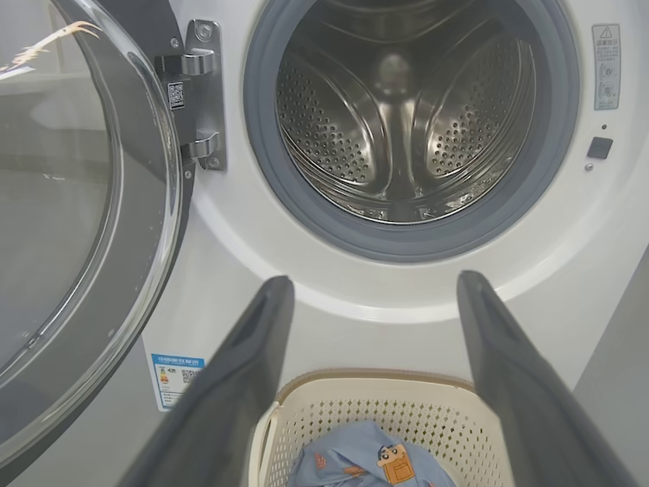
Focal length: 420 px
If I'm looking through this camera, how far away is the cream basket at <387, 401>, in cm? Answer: 56.2 centimetres
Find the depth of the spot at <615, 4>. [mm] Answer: 321 millimetres
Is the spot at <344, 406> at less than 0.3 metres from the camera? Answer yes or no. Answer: no
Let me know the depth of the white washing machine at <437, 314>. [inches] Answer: 20.0 inches
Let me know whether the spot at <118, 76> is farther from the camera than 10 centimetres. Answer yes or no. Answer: yes
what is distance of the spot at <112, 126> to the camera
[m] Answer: 0.271 metres
